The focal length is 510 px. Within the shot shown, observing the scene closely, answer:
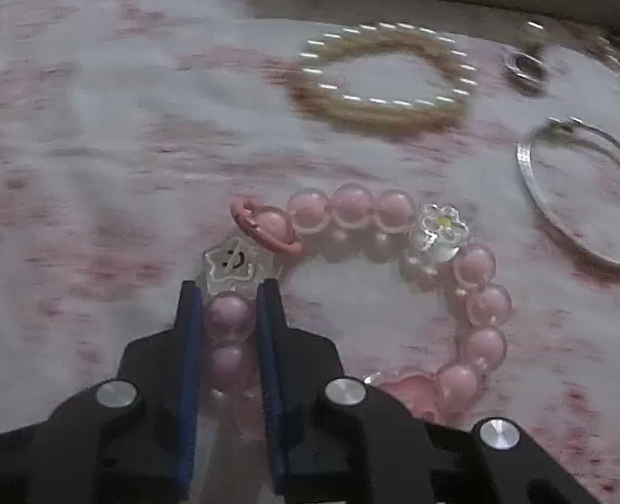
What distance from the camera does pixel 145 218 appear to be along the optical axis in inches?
5.63

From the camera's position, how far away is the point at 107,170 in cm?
15.0

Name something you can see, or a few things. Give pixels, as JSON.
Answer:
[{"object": "silver bangle", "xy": [594, 197]}, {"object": "ring", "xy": [524, 66]}, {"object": "pink bead bracelet", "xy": [470, 288]}, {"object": "pearl bracelet", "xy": [384, 78]}]

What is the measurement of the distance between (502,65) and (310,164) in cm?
11.8

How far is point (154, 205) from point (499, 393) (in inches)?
4.49

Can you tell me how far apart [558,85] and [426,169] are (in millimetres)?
102

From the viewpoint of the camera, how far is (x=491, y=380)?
0.13m

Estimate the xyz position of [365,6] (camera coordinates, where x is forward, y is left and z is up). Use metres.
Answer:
(0.221, -0.029, 0.115)

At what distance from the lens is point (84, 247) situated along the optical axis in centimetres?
13.4

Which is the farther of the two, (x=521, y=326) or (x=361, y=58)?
(x=361, y=58)

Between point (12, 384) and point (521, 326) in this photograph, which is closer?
point (12, 384)

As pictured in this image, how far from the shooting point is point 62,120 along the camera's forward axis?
0.16 meters

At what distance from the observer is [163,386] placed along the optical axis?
0.08 meters

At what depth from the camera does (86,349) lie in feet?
0.39

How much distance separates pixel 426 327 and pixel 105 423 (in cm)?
9.4

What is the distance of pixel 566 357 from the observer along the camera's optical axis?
13.8 centimetres

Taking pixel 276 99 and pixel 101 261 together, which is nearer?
pixel 101 261

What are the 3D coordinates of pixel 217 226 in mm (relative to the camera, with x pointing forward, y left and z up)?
(145, 27, 7)
